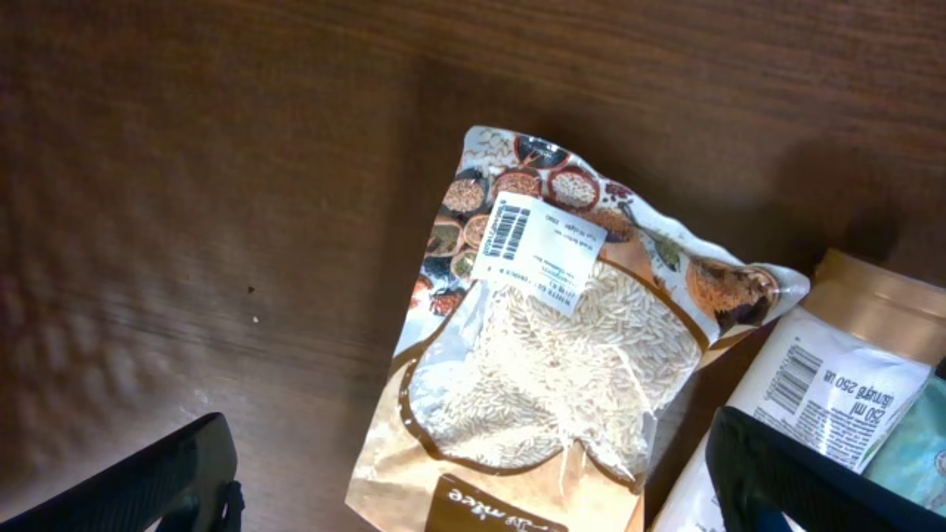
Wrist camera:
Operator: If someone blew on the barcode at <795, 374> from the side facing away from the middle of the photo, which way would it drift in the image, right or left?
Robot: Left.
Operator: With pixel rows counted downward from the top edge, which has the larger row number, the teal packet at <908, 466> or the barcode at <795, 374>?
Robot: The teal packet.
